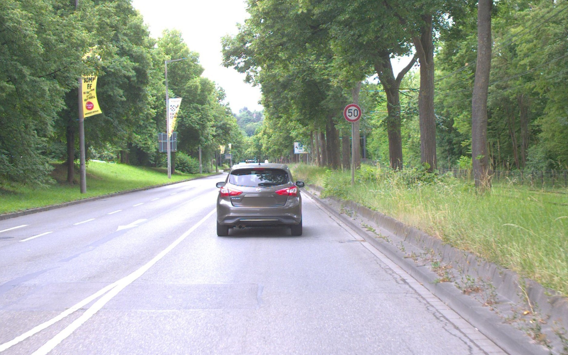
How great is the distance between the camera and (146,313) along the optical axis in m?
10.7

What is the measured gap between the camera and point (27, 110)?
4799cm

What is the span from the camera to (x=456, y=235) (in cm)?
1398

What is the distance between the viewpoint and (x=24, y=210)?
112 ft

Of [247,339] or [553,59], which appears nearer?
[247,339]

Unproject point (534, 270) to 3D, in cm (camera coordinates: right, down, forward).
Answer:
(237, 87, 989)

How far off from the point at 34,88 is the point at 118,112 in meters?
18.3

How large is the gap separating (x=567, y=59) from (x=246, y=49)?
24528mm

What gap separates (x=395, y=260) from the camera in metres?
16.3

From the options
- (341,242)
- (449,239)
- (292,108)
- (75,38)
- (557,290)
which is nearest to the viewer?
(557,290)

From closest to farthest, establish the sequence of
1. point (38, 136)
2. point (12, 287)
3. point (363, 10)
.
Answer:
point (12, 287)
point (363, 10)
point (38, 136)

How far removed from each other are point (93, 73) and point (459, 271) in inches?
1336

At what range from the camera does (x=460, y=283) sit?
39.1 ft

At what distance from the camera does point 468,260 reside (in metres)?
12.6

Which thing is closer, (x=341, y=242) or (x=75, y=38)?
(x=341, y=242)

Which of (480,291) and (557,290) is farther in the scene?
(480,291)

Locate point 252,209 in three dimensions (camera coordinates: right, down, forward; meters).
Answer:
(-0.62, 0.63, 20.43)

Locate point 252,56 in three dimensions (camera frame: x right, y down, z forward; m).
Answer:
(-1.17, -4.49, 39.00)

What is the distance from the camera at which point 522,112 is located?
77.0 m

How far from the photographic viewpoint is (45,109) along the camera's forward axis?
153ft

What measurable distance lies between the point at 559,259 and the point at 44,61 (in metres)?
35.0

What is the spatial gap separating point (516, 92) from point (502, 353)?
216 feet

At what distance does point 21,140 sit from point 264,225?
98.7 feet
